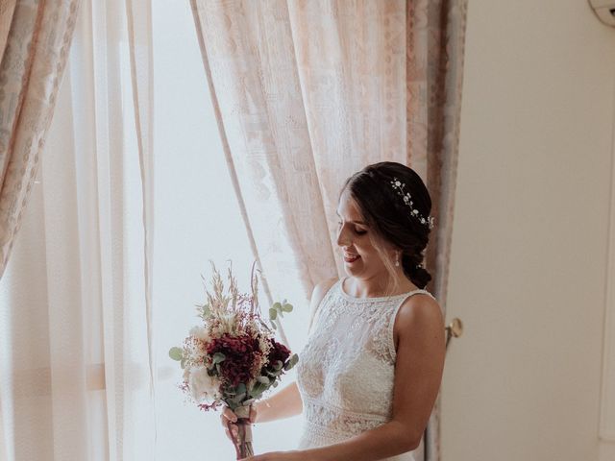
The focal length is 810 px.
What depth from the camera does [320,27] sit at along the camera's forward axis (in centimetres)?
247

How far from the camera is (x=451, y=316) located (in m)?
3.17

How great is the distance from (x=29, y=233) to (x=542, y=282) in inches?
95.4

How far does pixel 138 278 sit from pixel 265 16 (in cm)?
83

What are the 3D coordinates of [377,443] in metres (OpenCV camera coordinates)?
(0.17, 0.53, 2.03)

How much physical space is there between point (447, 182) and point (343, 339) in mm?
836

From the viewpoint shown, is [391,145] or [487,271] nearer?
[391,145]

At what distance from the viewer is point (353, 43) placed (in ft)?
8.34

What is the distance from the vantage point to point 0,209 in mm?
1783

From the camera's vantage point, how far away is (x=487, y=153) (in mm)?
3281

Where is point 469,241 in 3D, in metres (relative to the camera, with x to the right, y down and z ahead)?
(0.65, 0.04, 3.24)

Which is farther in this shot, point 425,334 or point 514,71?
point 514,71

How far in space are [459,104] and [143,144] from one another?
1229 mm

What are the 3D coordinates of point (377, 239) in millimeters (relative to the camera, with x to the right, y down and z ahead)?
(186, 24, 2160)

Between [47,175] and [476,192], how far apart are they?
1.82m

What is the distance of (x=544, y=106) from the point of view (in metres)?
3.55

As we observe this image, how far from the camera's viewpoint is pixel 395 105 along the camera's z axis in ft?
8.66

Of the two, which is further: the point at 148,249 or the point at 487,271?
the point at 487,271

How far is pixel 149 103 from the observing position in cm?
209

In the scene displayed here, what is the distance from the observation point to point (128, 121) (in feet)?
6.90

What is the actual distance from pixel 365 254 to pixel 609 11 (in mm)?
2227

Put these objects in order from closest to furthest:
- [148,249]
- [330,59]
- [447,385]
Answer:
[148,249], [330,59], [447,385]

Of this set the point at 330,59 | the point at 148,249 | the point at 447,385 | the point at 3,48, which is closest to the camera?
the point at 3,48
